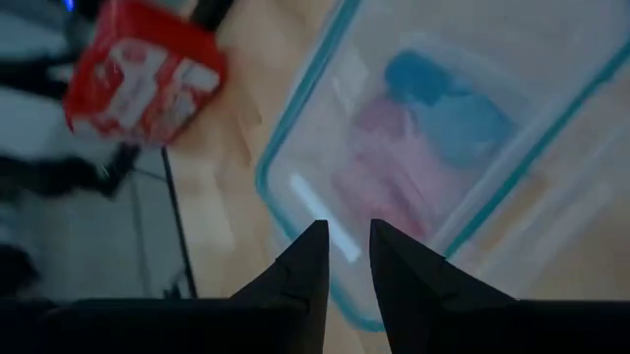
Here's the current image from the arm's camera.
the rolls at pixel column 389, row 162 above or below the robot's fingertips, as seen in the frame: above
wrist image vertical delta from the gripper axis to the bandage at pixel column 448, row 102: up by 0.022 m
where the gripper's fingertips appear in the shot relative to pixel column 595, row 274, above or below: above
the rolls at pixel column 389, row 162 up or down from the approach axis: down
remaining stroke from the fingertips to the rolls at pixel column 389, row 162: 0.187 m
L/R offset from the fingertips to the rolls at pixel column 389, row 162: right by 0.057 m
